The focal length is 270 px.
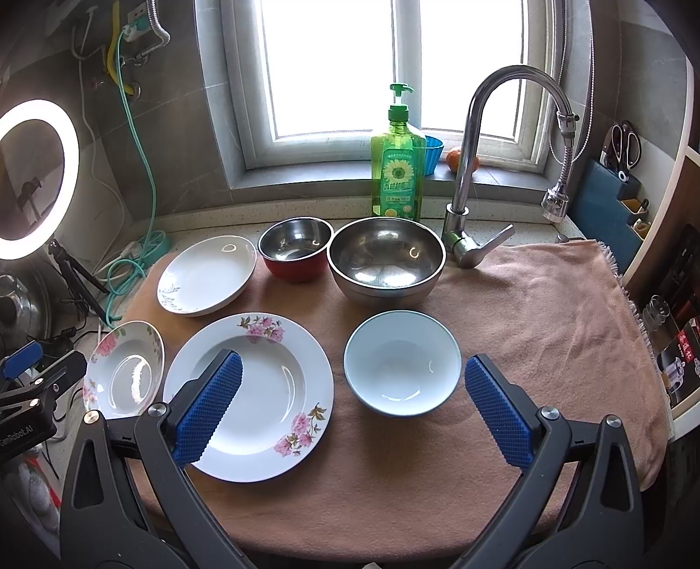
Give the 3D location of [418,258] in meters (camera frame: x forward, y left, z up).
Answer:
(0.340, -0.085, 0.025)

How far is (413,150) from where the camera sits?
37.5 centimetres

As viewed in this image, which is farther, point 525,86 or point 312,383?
point 525,86

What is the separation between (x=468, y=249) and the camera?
365 mm

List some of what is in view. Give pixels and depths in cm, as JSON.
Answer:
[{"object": "big shiny steel bowl", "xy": [386, 265], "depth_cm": 35.5}, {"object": "big flowered plate", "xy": [249, 396], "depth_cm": 25.7}, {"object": "small light-blue bowl", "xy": [402, 362], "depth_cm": 27.2}, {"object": "pink cloth", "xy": [537, 314], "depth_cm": 31.6}]

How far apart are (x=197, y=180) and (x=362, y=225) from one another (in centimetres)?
40.8

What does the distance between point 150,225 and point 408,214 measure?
0.535 meters

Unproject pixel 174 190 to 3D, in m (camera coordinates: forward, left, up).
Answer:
(0.512, 0.418, 0.206)

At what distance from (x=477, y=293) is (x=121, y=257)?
68.0 centimetres

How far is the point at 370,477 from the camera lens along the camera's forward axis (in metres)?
0.202

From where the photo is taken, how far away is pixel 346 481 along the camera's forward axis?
0.200 metres

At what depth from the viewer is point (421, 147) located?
376 mm

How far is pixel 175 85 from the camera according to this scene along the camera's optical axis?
34.0cm

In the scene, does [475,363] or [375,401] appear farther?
[375,401]

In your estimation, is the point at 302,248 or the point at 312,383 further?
the point at 302,248

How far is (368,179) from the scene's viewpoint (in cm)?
51.1

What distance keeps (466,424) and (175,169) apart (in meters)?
0.691

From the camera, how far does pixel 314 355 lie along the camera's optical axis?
27.3 centimetres
